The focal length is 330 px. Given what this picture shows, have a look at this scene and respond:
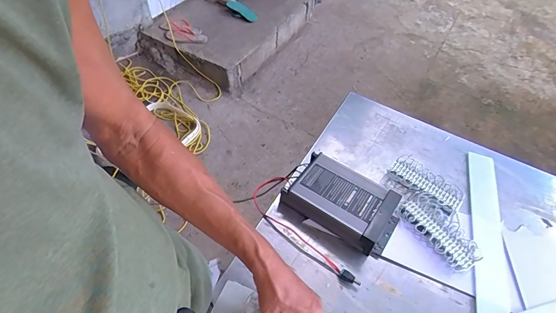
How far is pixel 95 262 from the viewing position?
0.844 feet

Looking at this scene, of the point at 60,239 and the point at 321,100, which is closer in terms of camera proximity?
the point at 60,239

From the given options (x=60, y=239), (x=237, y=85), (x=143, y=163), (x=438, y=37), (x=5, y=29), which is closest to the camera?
(x=5, y=29)

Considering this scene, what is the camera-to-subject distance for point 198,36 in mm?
1881

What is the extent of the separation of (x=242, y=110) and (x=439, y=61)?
1497mm

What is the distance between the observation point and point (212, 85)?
1.830 m

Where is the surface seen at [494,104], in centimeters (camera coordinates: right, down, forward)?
(133.0, -31.8, 203.1)

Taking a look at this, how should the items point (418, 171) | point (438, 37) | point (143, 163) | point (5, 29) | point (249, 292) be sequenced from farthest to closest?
point (438, 37) > point (418, 171) > point (249, 292) > point (143, 163) > point (5, 29)

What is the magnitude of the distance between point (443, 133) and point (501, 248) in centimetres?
26.3

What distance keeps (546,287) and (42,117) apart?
698 mm

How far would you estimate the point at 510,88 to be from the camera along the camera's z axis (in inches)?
84.17

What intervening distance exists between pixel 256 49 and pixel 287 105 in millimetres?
367

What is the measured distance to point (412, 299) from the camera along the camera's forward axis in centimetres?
50.7

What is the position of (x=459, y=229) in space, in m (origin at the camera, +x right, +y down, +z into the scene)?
(0.314, 0.127, 0.571)

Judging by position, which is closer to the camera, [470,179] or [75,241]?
[75,241]

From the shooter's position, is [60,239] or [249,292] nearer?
[60,239]

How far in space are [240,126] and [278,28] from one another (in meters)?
0.704

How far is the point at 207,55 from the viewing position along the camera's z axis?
1.749 meters

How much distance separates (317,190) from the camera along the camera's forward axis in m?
0.566

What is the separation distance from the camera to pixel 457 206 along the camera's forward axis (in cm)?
60.6

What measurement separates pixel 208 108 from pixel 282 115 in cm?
40.6

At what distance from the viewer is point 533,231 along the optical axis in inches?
23.68

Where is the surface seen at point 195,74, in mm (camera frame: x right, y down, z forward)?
(-456, -453, 1835)
